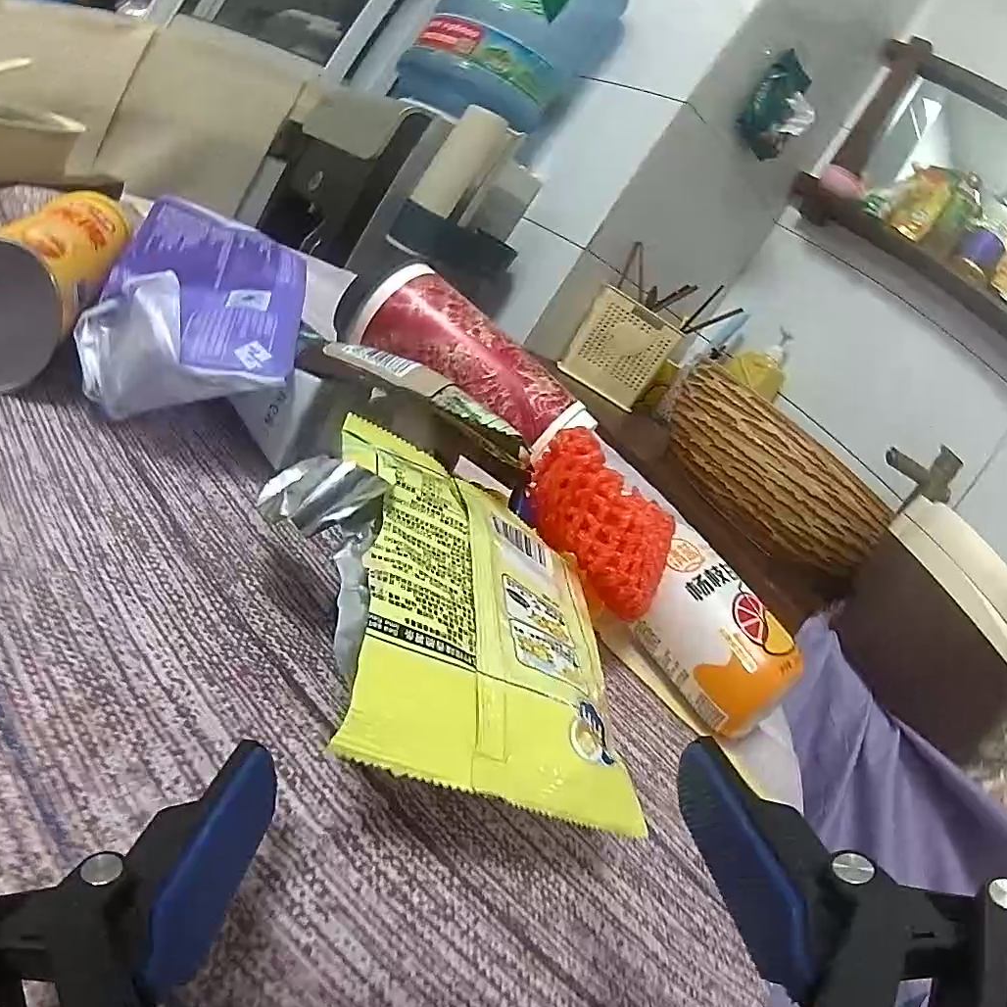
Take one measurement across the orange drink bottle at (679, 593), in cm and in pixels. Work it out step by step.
Real size: about 5.9 cm
Edges: (631, 634), (722, 558)
Apparent size = sqrt((722 - 631)^2 + (634 - 558)^2) = 119 px
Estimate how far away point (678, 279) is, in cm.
90.9
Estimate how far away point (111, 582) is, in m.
0.158
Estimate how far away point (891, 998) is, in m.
0.043
